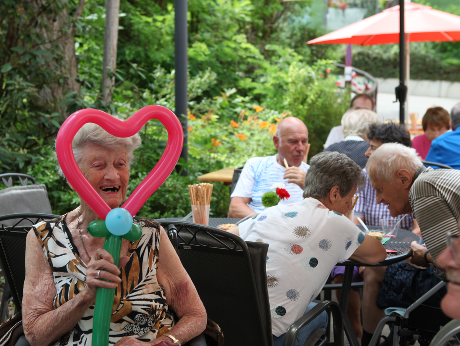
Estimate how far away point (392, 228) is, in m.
3.158
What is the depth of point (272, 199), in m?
2.969
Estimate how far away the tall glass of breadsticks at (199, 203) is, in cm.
273.4
